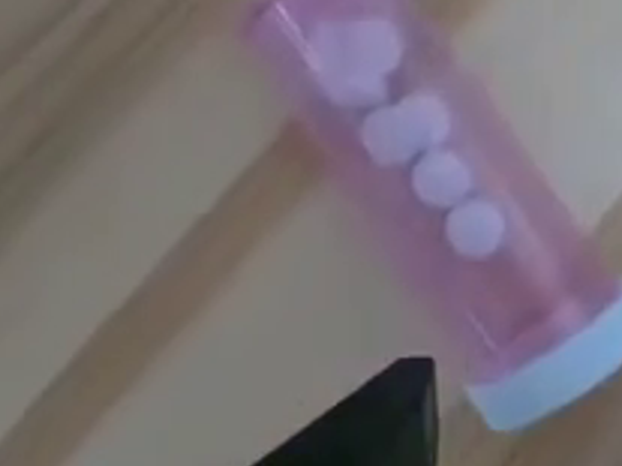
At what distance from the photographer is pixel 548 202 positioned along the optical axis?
134mm

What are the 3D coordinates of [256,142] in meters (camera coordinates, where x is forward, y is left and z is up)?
(0.140, 0.007, 0.013)

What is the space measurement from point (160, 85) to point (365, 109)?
0.029 metres

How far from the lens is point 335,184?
140 mm

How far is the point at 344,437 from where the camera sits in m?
0.083

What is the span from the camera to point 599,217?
0.139 metres

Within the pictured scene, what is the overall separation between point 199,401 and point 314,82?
0.046 m

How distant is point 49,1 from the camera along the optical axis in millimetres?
141

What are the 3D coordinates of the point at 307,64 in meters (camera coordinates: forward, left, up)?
(0.133, 0.000, 0.022)

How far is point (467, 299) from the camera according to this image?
0.121 metres

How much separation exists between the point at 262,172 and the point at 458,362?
38mm

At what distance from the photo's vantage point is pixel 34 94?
14.1 cm

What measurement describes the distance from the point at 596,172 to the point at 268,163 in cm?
4.7

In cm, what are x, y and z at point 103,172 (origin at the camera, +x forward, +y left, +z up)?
(14.0, 2.7, 0.8)

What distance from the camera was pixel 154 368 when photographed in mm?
140

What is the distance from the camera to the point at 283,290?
0.458 ft

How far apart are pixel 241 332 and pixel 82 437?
0.025 meters
